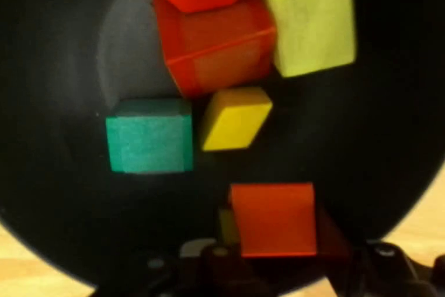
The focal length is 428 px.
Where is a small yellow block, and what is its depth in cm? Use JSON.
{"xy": [237, 119], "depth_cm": 17.2}
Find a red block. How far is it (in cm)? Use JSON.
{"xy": [275, 221], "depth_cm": 16.1}
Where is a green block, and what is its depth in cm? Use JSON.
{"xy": [149, 142], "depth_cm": 16.7}
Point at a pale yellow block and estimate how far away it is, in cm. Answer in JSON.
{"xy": [316, 31], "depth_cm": 14.6}
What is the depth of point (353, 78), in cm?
17.4
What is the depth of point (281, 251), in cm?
15.8
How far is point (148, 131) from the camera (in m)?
0.17
